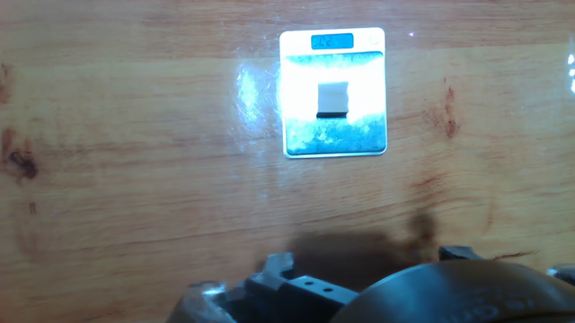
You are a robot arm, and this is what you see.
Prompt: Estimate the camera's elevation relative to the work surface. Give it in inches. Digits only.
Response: 16.7

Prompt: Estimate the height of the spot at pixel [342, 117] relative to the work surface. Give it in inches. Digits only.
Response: 0.6

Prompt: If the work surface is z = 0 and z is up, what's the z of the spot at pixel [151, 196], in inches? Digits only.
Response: 0.0

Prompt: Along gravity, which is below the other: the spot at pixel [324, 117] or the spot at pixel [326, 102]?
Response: spot at pixel [324, 117]

